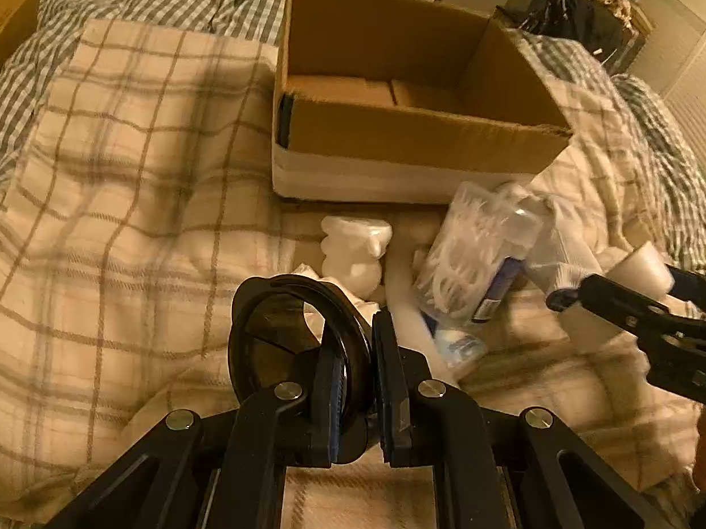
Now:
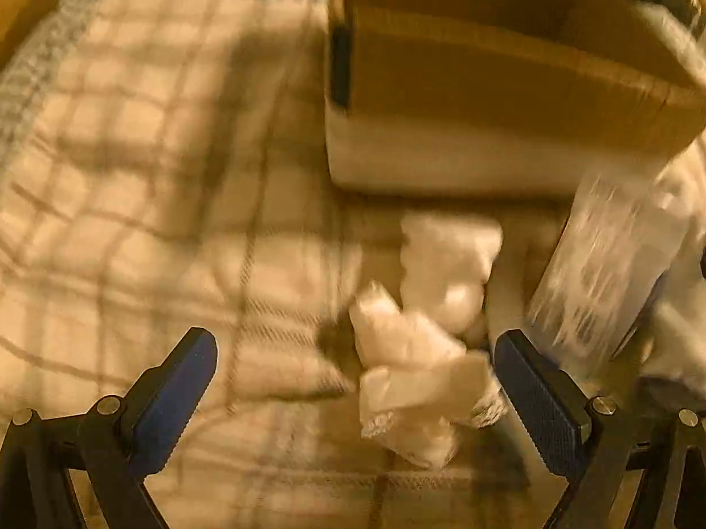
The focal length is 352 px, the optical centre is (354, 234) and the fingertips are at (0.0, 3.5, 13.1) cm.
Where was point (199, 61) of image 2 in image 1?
[170, 92]
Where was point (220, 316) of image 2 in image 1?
[197, 287]
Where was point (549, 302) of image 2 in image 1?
[430, 279]
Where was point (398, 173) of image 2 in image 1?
[320, 189]
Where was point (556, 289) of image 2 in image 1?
[435, 270]
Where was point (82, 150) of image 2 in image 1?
[77, 162]
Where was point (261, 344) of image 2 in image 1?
[228, 304]
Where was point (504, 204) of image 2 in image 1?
[400, 209]
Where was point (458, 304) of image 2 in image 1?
[360, 277]
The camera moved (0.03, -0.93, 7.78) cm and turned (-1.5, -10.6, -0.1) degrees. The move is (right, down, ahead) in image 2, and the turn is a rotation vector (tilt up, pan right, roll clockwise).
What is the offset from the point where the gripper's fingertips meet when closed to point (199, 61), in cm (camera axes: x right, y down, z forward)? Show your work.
In image 1: (170, 92)
Lens distortion: too large to triangulate
Depth by eye ≈ 23.5 cm
Right of the camera ≈ -12.4 cm
Down from the camera ≈ -13.7 cm
Offset = (right, down, depth) − fingertips = (-12.4, -13.7, 23.5) − (0.0, 3.5, 13.1) = (-12.4, -17.2, 10.4) cm
Between the fingers? no
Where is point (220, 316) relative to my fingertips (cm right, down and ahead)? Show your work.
In image 1: (197, 287)
Lens distortion: too large to triangulate
Depth by eye ≈ 15.1 cm
Right of the camera ≈ -6.2 cm
Down from the camera ≈ 3.8 cm
Offset = (right, down, depth) − fingertips = (-6.2, 3.8, 15.1) − (0.0, 3.5, 13.1) = (-6.2, 0.3, 2.0) cm
Between the fingers? no
